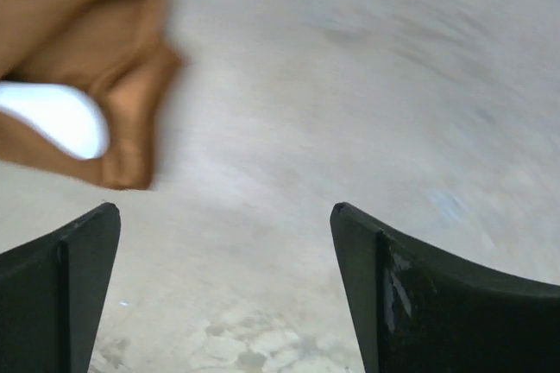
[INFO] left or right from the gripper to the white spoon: left
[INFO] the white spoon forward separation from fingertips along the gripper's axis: 9.4 cm
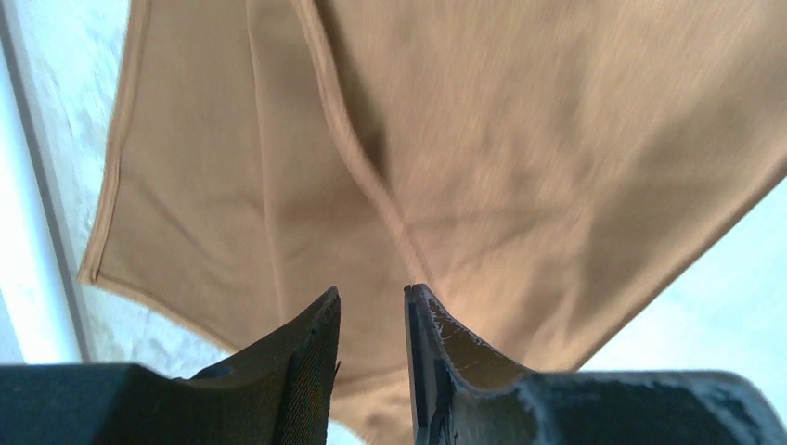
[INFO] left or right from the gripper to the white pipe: left
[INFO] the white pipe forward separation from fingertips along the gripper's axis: 4.1 cm
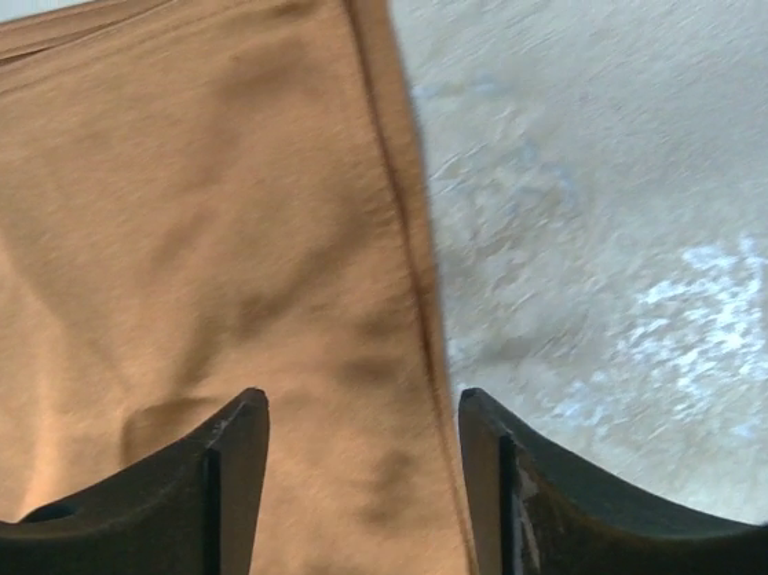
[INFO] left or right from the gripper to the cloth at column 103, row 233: left
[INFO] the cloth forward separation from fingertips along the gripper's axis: 5.1 cm
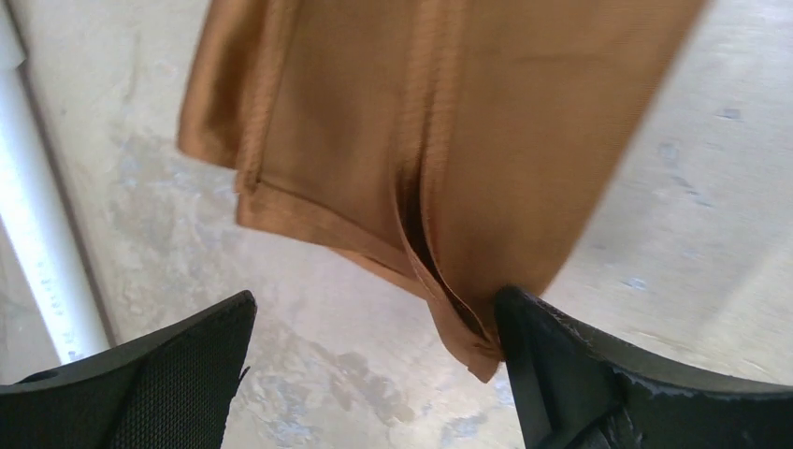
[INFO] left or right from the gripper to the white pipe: left
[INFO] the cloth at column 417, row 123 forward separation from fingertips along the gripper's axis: 5.0 cm
